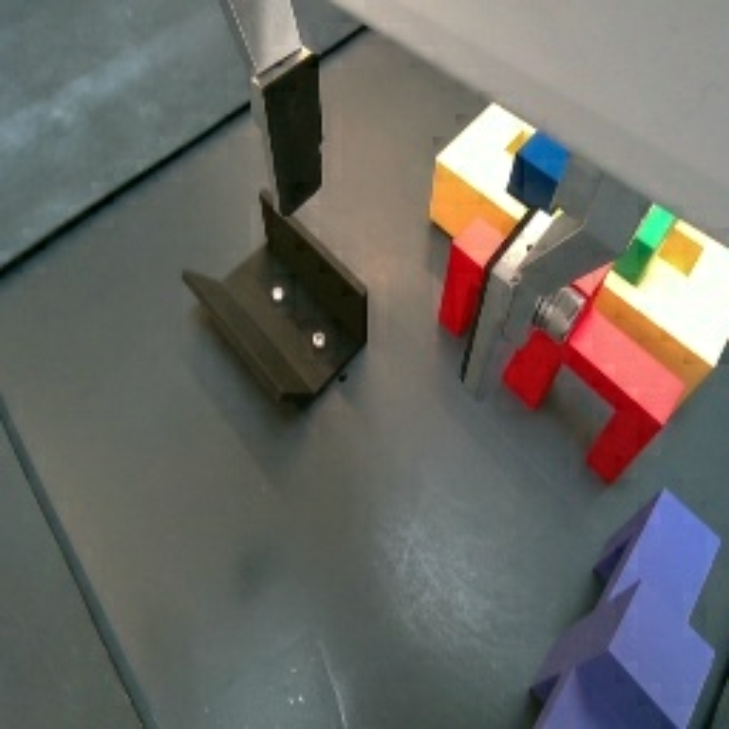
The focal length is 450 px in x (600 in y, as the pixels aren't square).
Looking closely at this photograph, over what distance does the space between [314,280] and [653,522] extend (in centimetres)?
25.7

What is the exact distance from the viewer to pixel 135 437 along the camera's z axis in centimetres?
32.5

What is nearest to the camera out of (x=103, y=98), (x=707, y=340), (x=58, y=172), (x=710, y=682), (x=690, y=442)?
(x=710, y=682)

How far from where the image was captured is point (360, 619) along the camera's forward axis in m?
0.273

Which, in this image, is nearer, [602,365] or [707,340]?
[602,365]

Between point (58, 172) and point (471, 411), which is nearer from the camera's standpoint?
point (471, 411)

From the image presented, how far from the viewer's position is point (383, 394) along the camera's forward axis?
34.0 centimetres

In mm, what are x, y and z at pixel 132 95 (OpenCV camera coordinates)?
(-258, -233, 508)

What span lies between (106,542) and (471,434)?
25.7cm

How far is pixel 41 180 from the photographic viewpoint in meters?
0.444

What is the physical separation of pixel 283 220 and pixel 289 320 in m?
0.060

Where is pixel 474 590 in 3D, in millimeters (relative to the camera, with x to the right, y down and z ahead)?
(74, 108, 280)

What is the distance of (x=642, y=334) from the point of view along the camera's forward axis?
0.312m

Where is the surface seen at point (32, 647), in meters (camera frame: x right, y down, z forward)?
(-0.177, 0.117, 0.241)

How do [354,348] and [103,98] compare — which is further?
[103,98]

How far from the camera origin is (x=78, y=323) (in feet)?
1.212

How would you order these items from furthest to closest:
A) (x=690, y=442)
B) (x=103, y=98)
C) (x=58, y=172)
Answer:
(x=103, y=98)
(x=58, y=172)
(x=690, y=442)

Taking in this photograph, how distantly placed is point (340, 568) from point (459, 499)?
0.088m

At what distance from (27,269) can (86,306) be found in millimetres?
72

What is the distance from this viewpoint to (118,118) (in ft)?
1.606

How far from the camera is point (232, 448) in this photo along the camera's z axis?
0.321 m

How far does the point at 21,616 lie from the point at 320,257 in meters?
0.250

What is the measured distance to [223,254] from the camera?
40.2 centimetres
